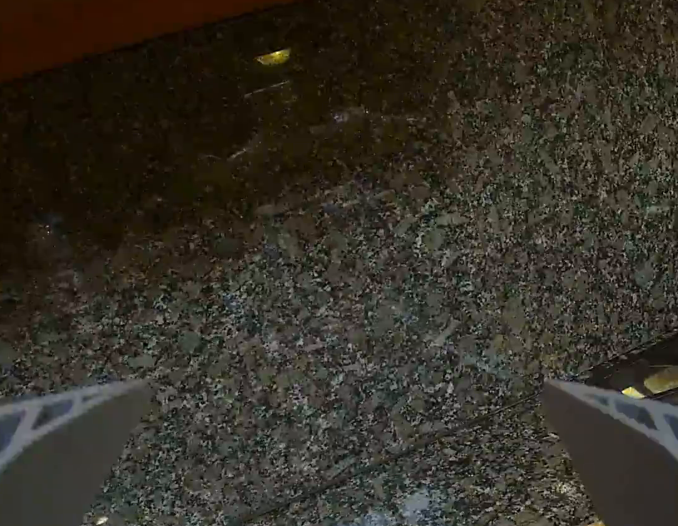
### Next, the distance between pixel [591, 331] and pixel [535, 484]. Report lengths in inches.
approx. 8.5 inches

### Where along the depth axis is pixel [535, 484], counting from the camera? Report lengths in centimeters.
approx. 51.2 centimeters

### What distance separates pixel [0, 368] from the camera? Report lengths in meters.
approx. 0.516 meters

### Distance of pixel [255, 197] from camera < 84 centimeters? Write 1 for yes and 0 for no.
1

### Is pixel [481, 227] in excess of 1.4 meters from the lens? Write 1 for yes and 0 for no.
0

